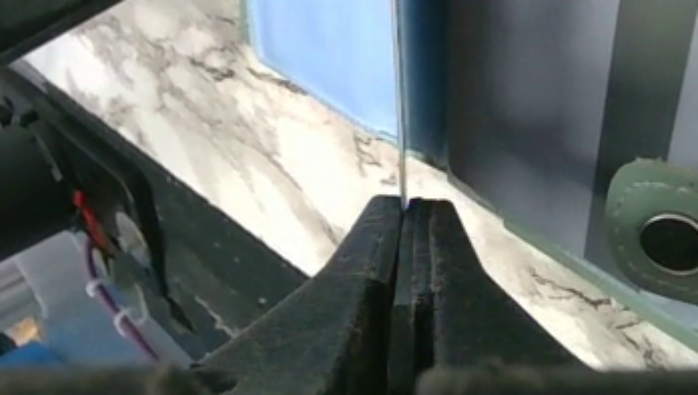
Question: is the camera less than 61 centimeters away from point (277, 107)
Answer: Yes.

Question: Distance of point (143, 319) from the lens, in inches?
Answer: 20.4 inches.

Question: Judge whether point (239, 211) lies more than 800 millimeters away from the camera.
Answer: No.

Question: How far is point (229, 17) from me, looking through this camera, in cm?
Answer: 25.8 centimeters.

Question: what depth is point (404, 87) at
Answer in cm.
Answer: 18.2 centimeters.

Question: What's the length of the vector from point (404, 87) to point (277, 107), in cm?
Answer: 8.5 centimeters.

